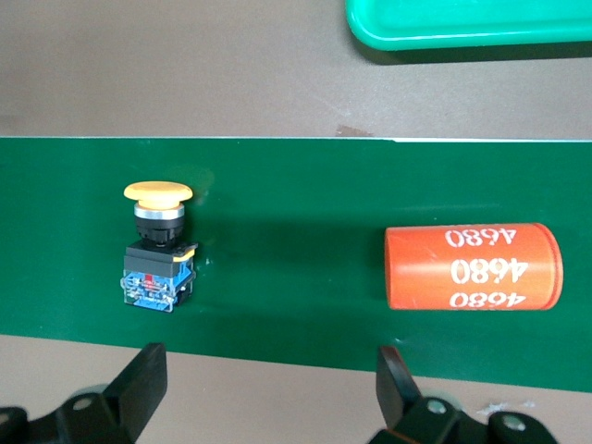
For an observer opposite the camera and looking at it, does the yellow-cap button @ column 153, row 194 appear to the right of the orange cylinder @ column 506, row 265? yes
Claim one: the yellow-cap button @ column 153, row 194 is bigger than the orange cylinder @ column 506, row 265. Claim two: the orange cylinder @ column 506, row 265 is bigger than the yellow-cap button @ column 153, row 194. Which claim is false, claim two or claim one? claim one
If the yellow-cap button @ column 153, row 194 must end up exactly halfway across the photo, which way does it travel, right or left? right
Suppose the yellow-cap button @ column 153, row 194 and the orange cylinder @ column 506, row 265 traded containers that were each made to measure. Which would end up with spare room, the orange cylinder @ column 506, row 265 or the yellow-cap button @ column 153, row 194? the yellow-cap button
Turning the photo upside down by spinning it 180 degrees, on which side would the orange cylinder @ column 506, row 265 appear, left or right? left
